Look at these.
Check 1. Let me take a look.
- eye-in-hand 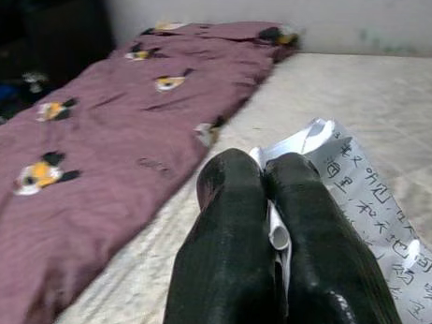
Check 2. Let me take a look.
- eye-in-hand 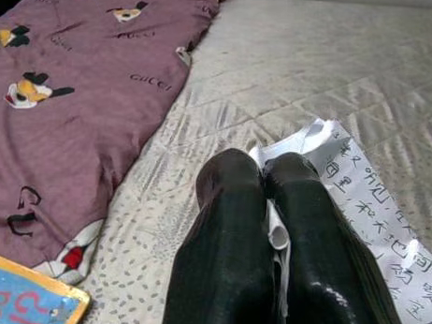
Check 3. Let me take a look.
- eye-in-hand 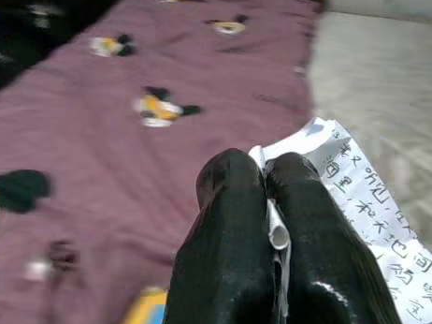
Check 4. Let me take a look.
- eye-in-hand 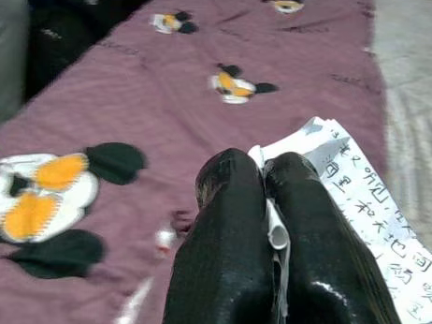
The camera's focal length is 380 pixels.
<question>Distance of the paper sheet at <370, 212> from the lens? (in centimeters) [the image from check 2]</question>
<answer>11.5 centimetres</answer>
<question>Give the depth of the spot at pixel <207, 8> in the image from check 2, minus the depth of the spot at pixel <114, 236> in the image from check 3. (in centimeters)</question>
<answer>66.9 centimetres</answer>
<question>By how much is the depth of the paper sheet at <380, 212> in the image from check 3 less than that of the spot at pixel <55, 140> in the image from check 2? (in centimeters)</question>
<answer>53.4 centimetres</answer>
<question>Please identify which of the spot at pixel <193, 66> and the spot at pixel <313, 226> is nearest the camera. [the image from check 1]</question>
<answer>The spot at pixel <313, 226></answer>
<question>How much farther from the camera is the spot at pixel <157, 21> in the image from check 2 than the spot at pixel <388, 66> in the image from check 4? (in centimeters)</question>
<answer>21.0 centimetres</answer>
